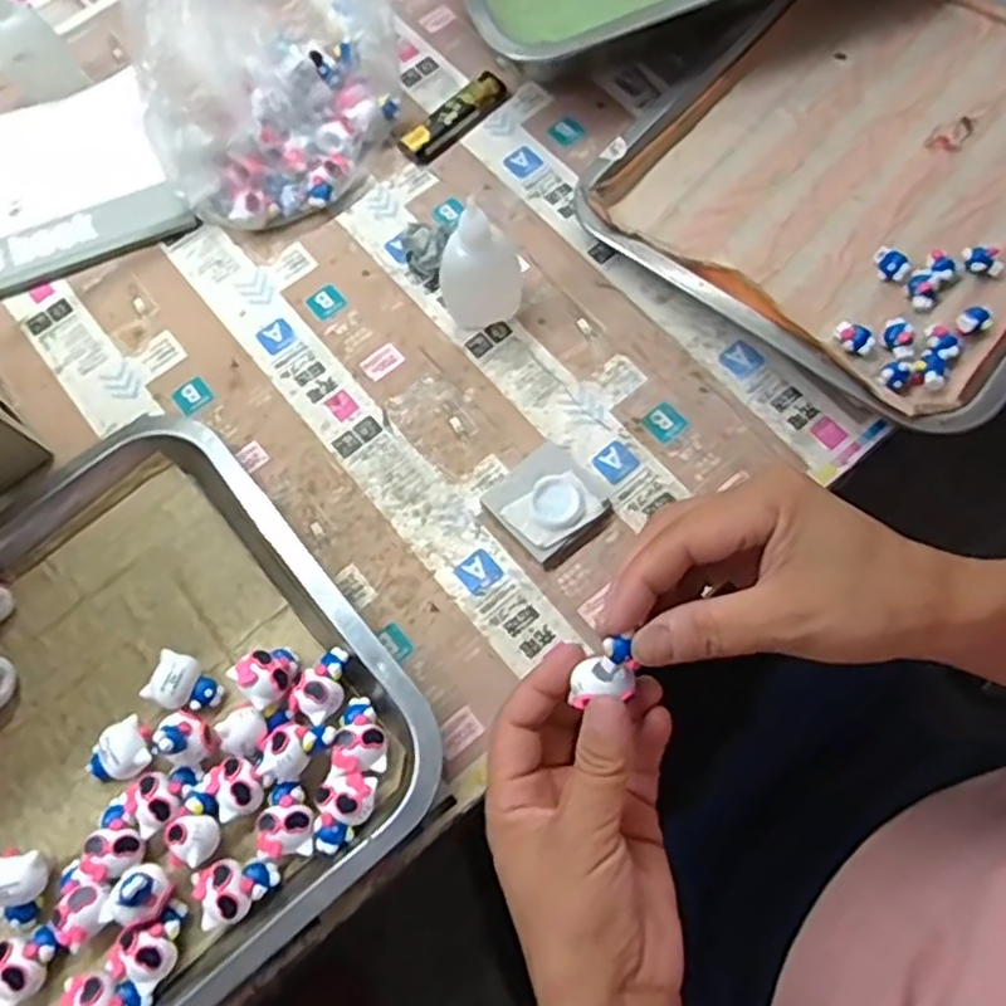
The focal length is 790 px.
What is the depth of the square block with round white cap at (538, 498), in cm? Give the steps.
Opposite edges: (515, 466), (586, 539)
Real span: about 5.4 cm
Span in the image = sqrt((586 - 515)^2 + (539 - 466)^2) = 102 px
Depth = focal length * real span / span in the image = 790 * 5.4 / 102 = 41.8 cm
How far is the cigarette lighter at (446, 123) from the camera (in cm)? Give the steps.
Opposite edges: (406, 157), (502, 81)
Real span: about 7.9 cm
Span in the image = sqrt((502 - 406)^2 + (157 - 81)^2) = 122 px
Depth = focal length * real span / span in the image = 790 * 7.9 / 122 = 51.2 cm
